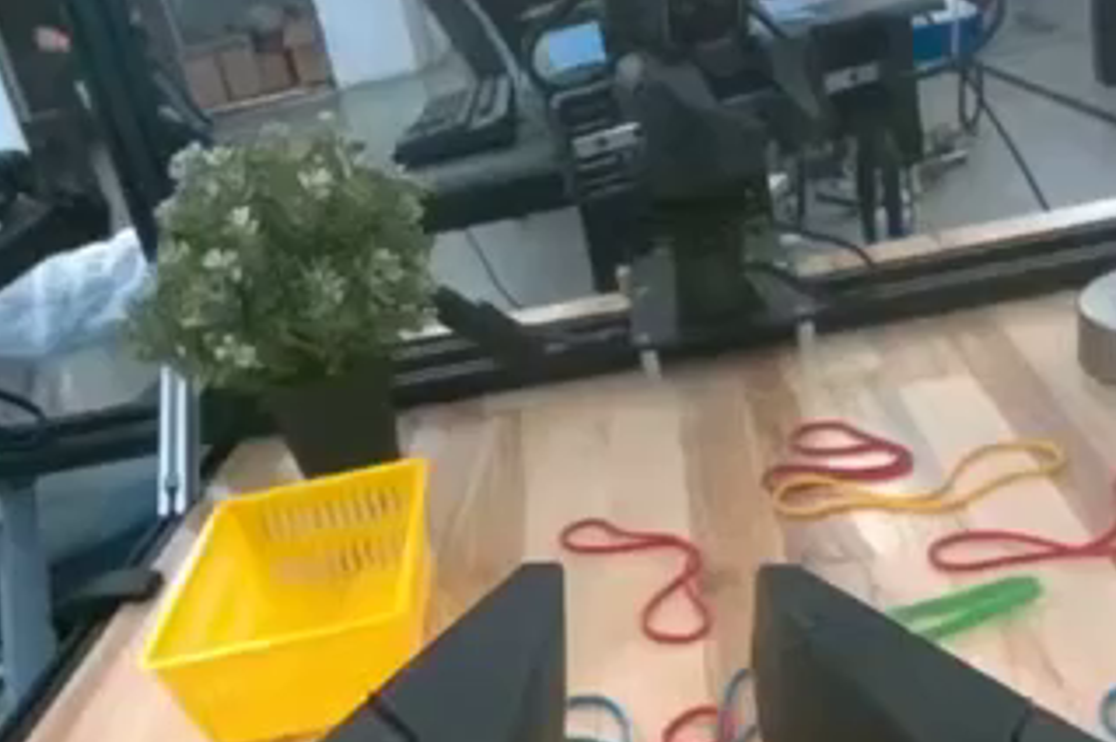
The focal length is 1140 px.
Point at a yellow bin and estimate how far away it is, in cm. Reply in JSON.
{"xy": [306, 561], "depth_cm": 59.3}
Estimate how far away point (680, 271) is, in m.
0.782
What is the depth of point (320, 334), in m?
0.634
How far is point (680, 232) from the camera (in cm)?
77.4
